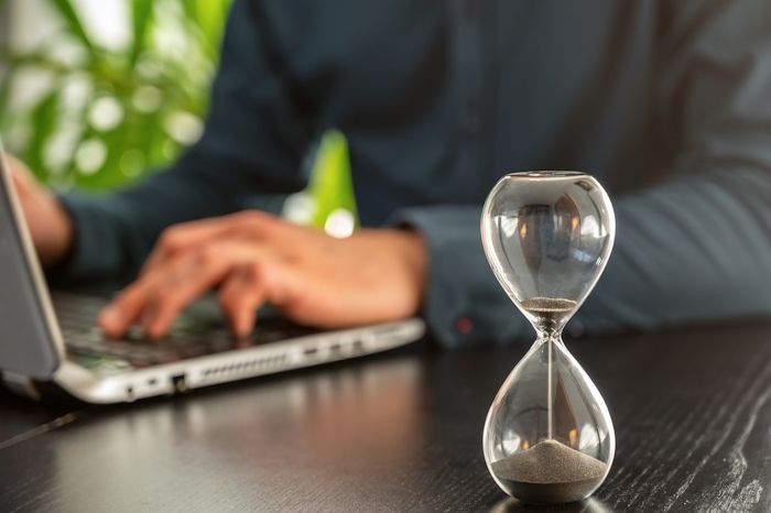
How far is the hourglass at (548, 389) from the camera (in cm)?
70.3
